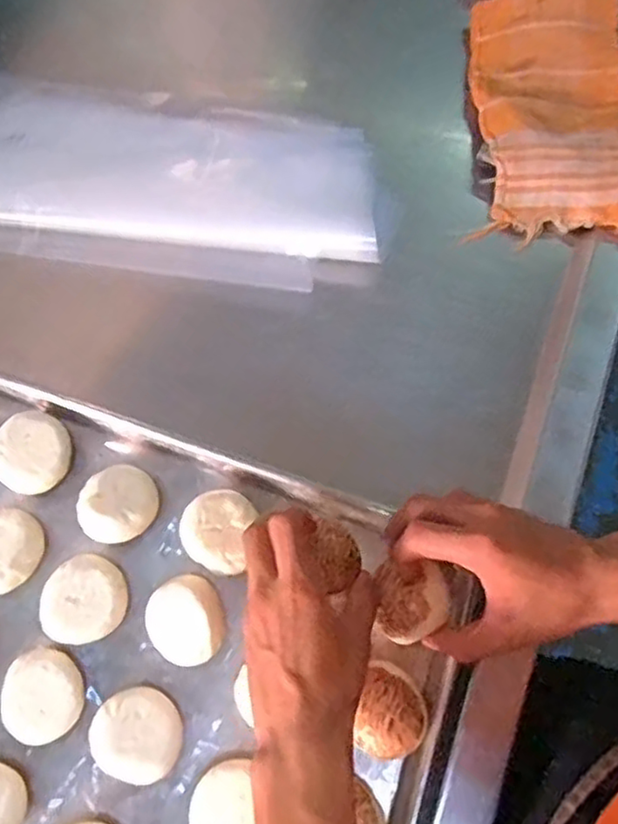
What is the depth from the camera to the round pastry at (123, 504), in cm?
49.5
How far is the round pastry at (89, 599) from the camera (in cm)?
47.5
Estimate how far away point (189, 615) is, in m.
0.455
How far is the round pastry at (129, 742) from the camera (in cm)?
44.7
